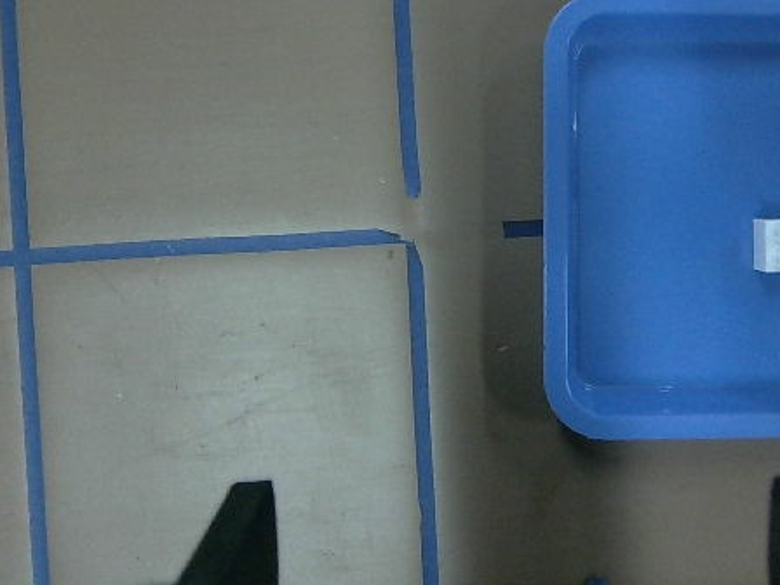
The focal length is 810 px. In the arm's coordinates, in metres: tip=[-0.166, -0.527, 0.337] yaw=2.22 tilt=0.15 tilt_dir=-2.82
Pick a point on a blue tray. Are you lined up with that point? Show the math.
Blue tray: pixel (709, 112)
Spot straight below the gripper: (463, 304)
Offset right in the picture ~ 0.157 m
Offset up in the picture ~ 0.117 m
Picture right, in the arm's axes = (cos(yaw), sin(yaw)) = (cos(2.22), sin(2.22)) = (-0.605, 0.797)
Picture up, in the arm's axes = (-sin(yaw), cos(yaw)) = (-0.797, -0.605)
Move = offset right * picture right + offset up * picture up = 0.157 * (-0.605, 0.797) + 0.117 * (-0.797, -0.605) = (-0.188, 0.054) m
Goal = tip + move = (-0.166, -0.527) + (-0.188, 0.054) = (-0.354, -0.473) m
Length of the move = sqrt((-0.188)**2 + 0.054**2) = 0.196 m
Lined up (within 0.02 m)? 0.196 >= 0.02, so no
